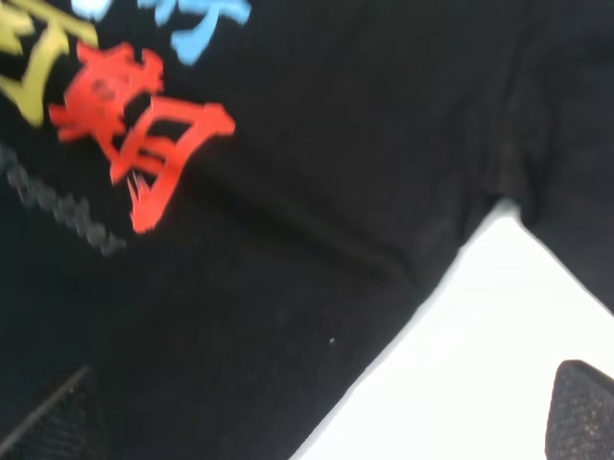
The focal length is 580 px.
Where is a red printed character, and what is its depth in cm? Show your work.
Pixel: (109, 80)
Edges: (89, 134), (129, 45)
Size in the image = sqrt((129 - 89)^2 + (134 - 45)^2) = 98 px
Physical size: about 3.9 cm
Distance from the camera = focal length * physical size / size in the image = 580 * 3.9 / 98 = 23.1 cm
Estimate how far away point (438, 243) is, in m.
0.23
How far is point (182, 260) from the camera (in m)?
0.24
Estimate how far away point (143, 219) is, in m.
0.24
